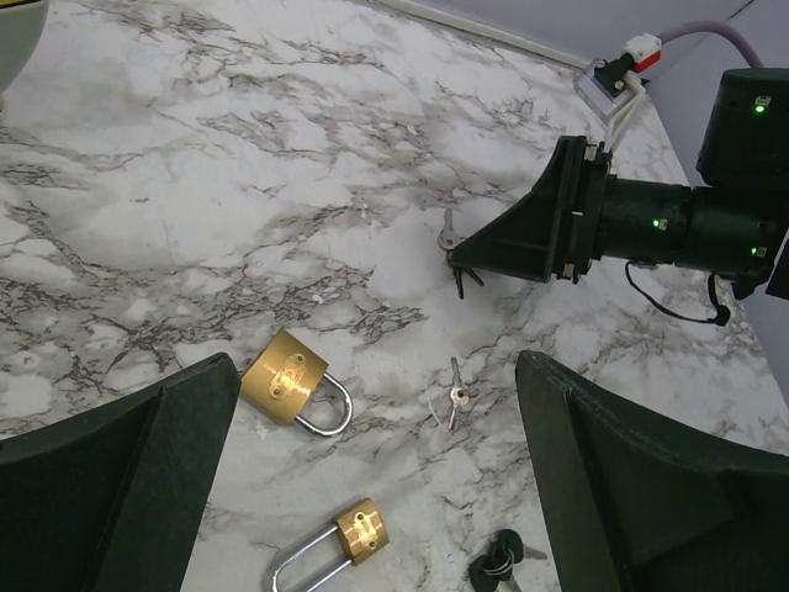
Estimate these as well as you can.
- the smaller long-shackle brass padlock at (360, 529) L/R: Left.
